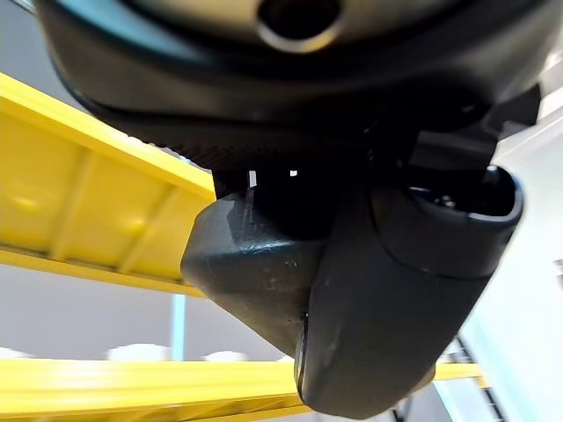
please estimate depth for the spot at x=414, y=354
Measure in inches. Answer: Around 2.8 in
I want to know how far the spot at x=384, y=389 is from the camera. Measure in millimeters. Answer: Around 81 mm
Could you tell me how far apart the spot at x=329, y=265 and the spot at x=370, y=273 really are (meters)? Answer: Around 0.012 m
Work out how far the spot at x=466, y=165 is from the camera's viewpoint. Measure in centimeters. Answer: Around 5.7 cm
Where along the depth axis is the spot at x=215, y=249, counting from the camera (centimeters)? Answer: Around 7.9 cm
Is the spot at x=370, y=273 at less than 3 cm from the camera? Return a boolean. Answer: False
